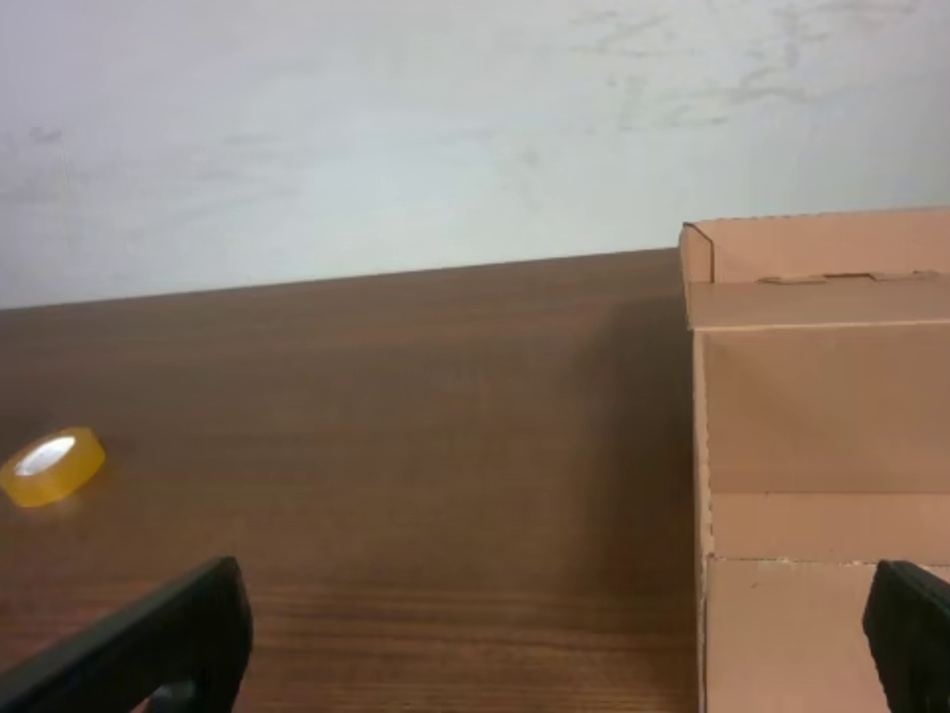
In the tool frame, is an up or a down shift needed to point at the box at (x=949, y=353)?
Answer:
Down
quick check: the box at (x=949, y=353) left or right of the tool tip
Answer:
Right
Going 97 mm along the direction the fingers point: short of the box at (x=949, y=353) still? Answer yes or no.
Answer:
Yes
